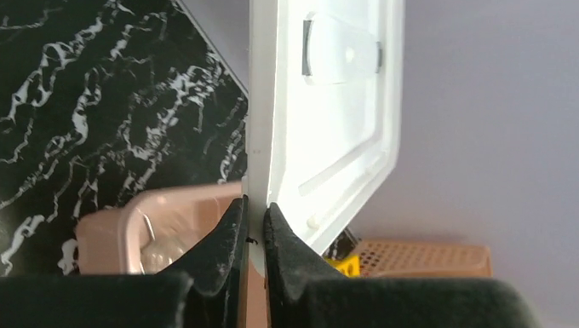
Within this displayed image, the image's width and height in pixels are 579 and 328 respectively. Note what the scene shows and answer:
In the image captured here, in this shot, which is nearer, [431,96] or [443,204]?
[431,96]

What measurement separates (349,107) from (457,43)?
30.6cm

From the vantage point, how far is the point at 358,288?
0.109 feet

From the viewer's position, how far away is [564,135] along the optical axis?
1.747ft

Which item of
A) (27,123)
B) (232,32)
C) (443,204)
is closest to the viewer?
(27,123)

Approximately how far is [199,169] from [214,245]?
445 millimetres

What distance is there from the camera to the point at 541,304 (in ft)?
2.90

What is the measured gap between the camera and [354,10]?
25.3 centimetres

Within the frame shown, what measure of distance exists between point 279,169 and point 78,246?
0.33 meters

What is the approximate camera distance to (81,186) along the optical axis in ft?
1.25

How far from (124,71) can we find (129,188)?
0.14 meters

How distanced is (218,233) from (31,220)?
33.6 cm

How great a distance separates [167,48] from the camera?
0.48m

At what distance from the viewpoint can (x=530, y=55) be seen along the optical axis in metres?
0.46

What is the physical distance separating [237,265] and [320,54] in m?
0.15

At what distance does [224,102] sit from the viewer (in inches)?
22.42

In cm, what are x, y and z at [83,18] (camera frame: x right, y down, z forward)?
(-23.1, -16.4, 39.1)

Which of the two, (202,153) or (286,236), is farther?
(202,153)

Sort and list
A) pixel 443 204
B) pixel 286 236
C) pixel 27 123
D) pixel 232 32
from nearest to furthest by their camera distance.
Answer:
pixel 286 236 → pixel 27 123 → pixel 232 32 → pixel 443 204

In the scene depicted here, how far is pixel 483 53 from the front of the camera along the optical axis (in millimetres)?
479

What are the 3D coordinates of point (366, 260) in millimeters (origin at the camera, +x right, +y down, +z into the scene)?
(171, 216, 843)

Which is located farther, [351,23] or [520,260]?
[520,260]

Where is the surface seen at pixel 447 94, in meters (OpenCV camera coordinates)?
(0.226, -0.101, 0.544)
